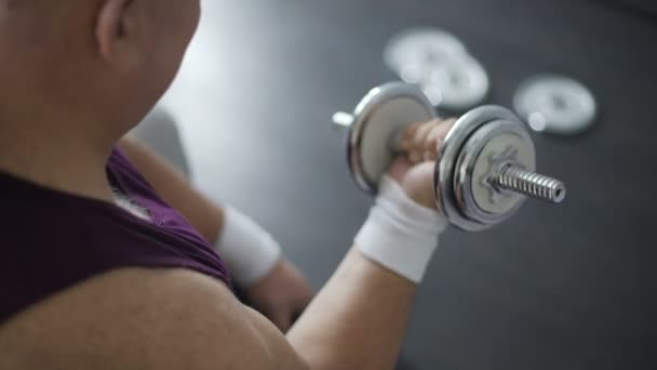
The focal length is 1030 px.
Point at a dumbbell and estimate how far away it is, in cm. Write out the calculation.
Position in the image: (463, 162)
Opposite edges: (335, 115), (564, 197)
Span in the image = √((564 − 335)² + (197 − 115)²) = 243 px
Physical span ≈ 30.0 cm
Distance = focal length × physical span / span in the image = 1030 × 30.0 / 243 = 127.2 cm
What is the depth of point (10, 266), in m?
0.96
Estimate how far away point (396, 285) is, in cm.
132.2
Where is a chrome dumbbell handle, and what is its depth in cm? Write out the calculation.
Position in the image: (497, 181)
Opposite edges: (333, 118), (564, 196)
Span in the image = √((564 − 333)² + (196 − 118)²) = 244 px
Physical span ≈ 28.7 cm
Distance = focal length × physical span / span in the image = 1030 × 28.7 / 244 = 121.2 cm
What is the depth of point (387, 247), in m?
1.33
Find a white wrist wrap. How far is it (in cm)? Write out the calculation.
Position in the image: (400, 232)
Opposite edges: (381, 179), (418, 282)
Span in the image = √((418 − 381)² + (282 − 179)²) = 109 px
Physical span ≈ 14.2 cm
Distance = focal length × physical span / span in the image = 1030 × 14.2 / 109 = 134.2 cm
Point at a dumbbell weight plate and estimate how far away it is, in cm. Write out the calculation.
Position in the image: (465, 166)
Opposite edges: (461, 228), (482, 106)
Span in the image = √((482 − 461)² + (228 − 106)²) = 124 px
Physical span ≈ 15.1 cm
Distance = focal length × physical span / span in the image = 1030 × 15.1 / 124 = 125.4 cm
